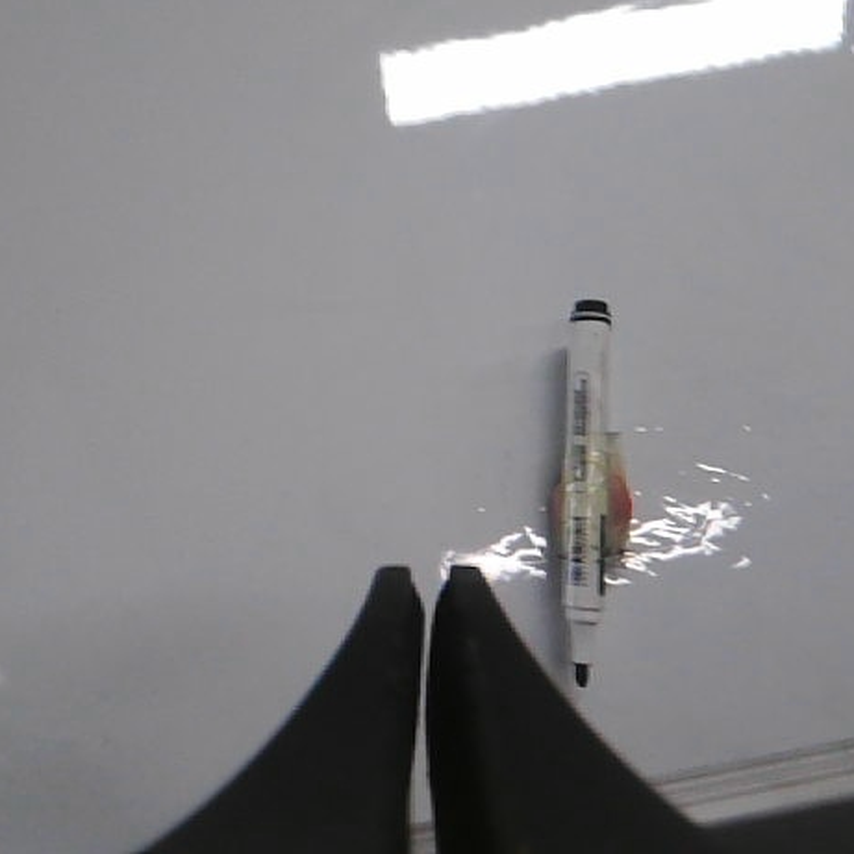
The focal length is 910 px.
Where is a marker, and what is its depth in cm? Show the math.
Location: (584, 465)
Edges: (583, 686), (587, 301)
Apparent size = √((587 - 583)² + (686 - 301)²) = 385 px
Actual size ≈ 13.7 cm
Depth = focal length · actual size / apparent size = 910 · 13.7 / 385 = 32.4 cm
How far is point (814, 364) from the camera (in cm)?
36.3
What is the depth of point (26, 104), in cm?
36.4
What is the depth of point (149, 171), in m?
0.36
